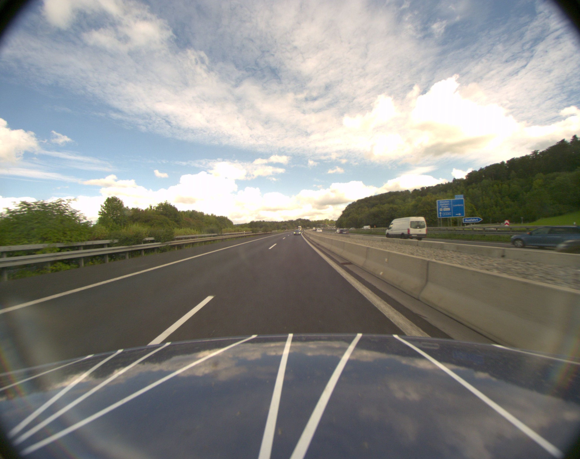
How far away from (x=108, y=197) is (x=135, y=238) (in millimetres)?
51054

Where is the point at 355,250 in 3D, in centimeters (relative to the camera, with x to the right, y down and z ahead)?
(284, 81, 904)

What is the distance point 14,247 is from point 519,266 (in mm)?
16185

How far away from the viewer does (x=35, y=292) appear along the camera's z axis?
5.93 m

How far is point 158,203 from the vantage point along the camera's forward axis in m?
58.0

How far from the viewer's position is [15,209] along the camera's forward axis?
8.77m

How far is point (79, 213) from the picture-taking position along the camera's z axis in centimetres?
954

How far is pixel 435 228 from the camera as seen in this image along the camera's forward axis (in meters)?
18.6

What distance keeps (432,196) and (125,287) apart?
3262 inches

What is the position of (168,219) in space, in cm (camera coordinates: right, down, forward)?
(-3236, -324, 5392)

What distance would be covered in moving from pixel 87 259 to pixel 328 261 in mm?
12657

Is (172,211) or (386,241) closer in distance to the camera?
(386,241)

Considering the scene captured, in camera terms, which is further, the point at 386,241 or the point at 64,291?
the point at 386,241

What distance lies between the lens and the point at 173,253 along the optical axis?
14.8 metres

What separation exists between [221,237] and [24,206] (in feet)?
64.7

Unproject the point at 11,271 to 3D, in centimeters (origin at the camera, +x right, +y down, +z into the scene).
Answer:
(-1073, 151, 783)

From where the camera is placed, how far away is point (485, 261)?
555cm

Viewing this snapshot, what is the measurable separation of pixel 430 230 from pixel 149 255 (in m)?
23.4

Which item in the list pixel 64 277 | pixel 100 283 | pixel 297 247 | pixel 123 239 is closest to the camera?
pixel 100 283

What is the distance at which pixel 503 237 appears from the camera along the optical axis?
1942 centimetres

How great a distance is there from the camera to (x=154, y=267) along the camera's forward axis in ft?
30.9

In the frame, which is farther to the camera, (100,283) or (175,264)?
(175,264)

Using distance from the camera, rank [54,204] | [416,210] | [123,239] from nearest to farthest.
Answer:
[54,204], [123,239], [416,210]
